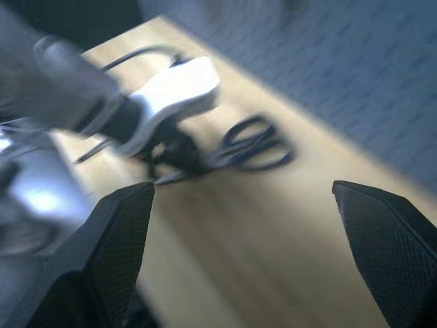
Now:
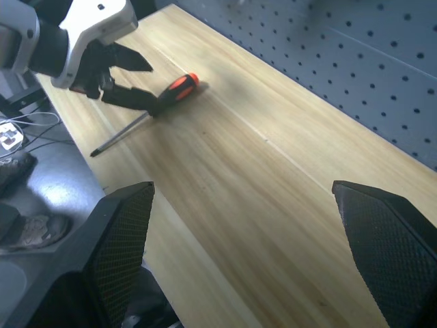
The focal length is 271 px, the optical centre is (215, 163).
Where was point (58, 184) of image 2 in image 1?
[42, 191]
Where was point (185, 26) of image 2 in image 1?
[172, 37]
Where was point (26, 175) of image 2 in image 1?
[10, 181]
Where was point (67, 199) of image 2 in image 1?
[51, 207]
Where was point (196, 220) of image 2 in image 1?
[182, 225]
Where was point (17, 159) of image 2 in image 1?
[0, 165]
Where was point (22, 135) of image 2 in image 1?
[8, 140]
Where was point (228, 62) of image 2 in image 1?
hidden
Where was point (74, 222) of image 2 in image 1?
[58, 230]
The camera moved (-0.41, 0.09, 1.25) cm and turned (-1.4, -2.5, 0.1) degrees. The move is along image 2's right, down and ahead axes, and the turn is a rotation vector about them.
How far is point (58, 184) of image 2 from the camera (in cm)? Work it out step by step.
In image 1: (42, 191)
Lens distortion: small
Without the rotation = (42, 191) rotated by (1.4, 2.5, -0.1) degrees = (59, 184)
Disparity in x = 59 - 58 = 1 px, too small to triangulate
Estimated depth ≈ 114.6 cm
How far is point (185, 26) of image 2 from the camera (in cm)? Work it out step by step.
In image 1: (172, 37)
Lens distortion: small
Without the rotation = (172, 37) rotated by (1.4, 2.5, -0.1) degrees = (183, 30)
Disparity in y = 30 - 26 = 4 px, too small to triangulate
Estimated depth ≈ 49.2 cm
